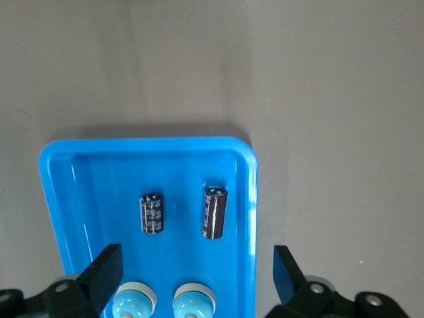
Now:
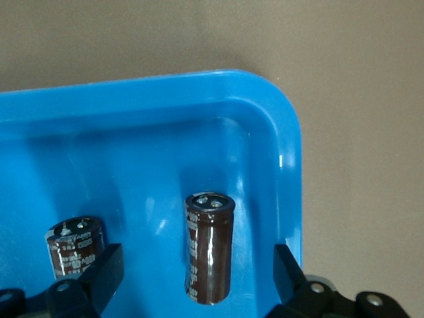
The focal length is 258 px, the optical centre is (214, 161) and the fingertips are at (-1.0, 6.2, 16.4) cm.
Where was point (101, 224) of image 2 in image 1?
[163, 197]
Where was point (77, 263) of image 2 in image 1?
[153, 213]
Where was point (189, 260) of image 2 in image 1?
[204, 217]
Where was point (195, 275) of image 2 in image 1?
[206, 224]
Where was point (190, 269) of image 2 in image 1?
[204, 221]
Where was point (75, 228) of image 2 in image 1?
[151, 198]
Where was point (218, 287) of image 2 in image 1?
[217, 231]
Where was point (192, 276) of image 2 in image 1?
[205, 225]
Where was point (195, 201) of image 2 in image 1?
[209, 190]
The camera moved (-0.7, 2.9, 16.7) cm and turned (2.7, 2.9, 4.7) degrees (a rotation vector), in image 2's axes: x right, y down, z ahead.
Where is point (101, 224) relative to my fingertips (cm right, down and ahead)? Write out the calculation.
In image 1: (163, 197)
Lens distortion: small
Corrected for the turn = (163, 197) rotated by (-2.7, -2.9, -4.7) degrees = (153, 215)
Disparity in x = 153 − 101 = 52 px
Pixels from centre = 153 − 214 = -61 px
Depth = (focal length × move right − pixels from centre × move ahead) / disparity = (258 × (-0.7) − (-61) × 16.7) / 52 = (-180.6 − (-1018.7)) / 52 = 838.1 / 52 = 16.1 cm
Right of the camera = (x − centre x) × depth / focal length = (101 − 214) × 16.1 / 258 = -7.1 cm
Down from the camera = (y − centre y) × depth / focal length = (224 − 161) × 16.1 / 258 = 3.9 cm
Offset = (right, down, depth) − fingertips = (-7.1, 3.9, 16.1) − (-1.0, 6.2, 16.4) = (-6.1, -2.3, -0.3) cm
Is that point where the fingertips would close? no
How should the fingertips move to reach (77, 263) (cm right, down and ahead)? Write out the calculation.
In image 1: (153, 213)
Lens distortion: small
Corrected for the turn = (153, 213) rotated by (-2.7, -2.9, -4.7) degrees = (143, 232)
Disparity in x = 143 − 77 = 66 px
Pixels from centre = 143 − 214 = -71 px
Depth = (focal length × move right − pixels from centre × move ahead) / disparity = (258 × (-0.7) − (-71) × 16.7) / 66 = (-180.6 − (-1185.7)) / 66 = 1005.1 / 66 = 15.2 cm
Right of the camera = (x − centre x) × depth / focal length = (77 − 214) × 15.2 / 258 = -8.1 cm
Down from the camera = (y − centre y) × depth / focal length = (263 − 161) × 15.2 / 258 = 6.0 cm
Offset = (right, down, depth) − fingertips = (-8.1, 6.0, 15.2) − (-1.0, 6.2, 16.4) = (-7.1, -0.2, -1.2) cm
Is that point where the fingertips would close? no
